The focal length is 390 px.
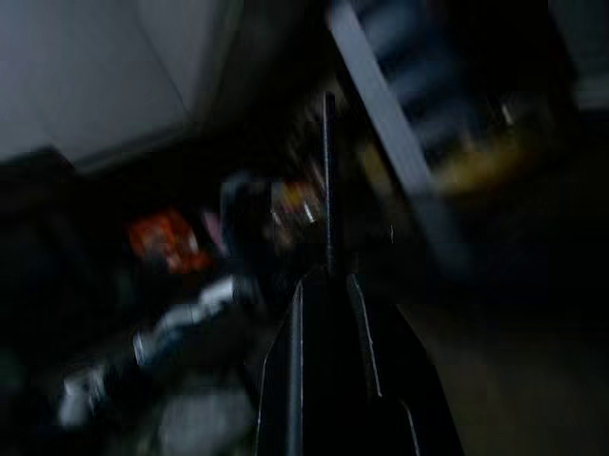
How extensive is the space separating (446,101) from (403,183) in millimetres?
201

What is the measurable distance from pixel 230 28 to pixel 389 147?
0.428 metres

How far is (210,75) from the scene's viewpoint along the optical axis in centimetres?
97.4

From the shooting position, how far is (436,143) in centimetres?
82.7

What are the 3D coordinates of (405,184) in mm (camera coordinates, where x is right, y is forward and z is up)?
(233, 879, 81)

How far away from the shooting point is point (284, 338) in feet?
0.254

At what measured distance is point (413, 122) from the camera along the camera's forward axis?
0.849m

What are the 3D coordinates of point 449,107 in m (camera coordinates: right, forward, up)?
(0.314, 0.825, 0.243)

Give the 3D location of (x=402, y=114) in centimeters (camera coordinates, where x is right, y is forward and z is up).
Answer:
(21.8, 85.4, 23.7)

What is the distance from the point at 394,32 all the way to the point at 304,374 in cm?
90.6

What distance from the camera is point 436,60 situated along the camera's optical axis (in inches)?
32.47

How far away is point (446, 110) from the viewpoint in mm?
824

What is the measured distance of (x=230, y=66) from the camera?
950mm

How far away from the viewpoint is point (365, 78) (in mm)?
880

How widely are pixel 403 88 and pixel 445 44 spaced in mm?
126

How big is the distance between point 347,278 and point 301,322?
0.078 feet

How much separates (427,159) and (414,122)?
0.087 meters

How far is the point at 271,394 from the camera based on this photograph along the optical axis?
0.067m
